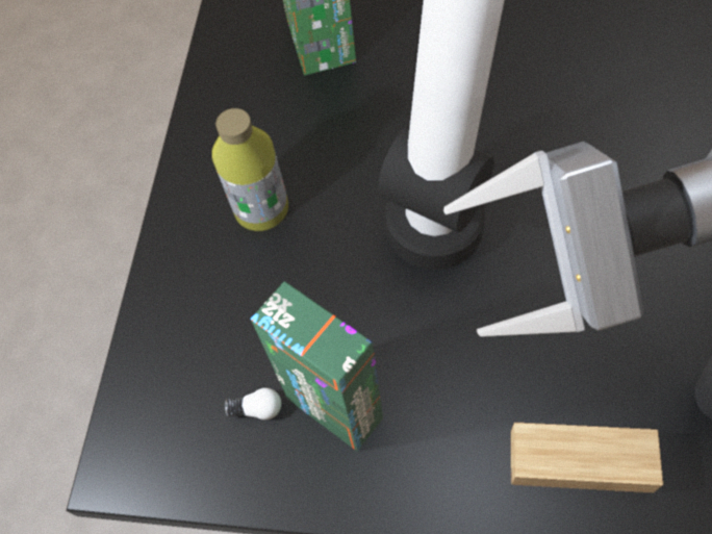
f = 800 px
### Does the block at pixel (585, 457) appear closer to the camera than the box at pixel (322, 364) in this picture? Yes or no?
No.

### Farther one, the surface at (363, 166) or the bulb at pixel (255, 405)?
The surface at (363, 166).

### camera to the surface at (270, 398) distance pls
705 mm.

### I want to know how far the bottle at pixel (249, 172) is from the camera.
731 mm.

